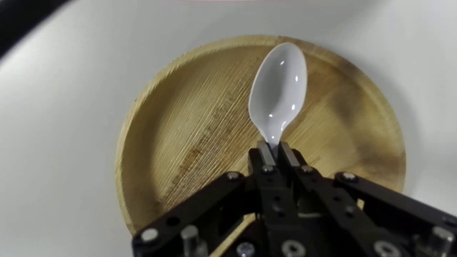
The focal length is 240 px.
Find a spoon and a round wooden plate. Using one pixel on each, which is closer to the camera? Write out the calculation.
Spoon: pixel (278, 90), depth ~ 16.2 cm
Round wooden plate: pixel (189, 134), depth ~ 23.4 cm
Compare the depths: 16.2 < 23.4
Closer to the camera: spoon
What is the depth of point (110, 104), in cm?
23.6
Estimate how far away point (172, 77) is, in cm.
20.9
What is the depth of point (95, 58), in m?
0.226
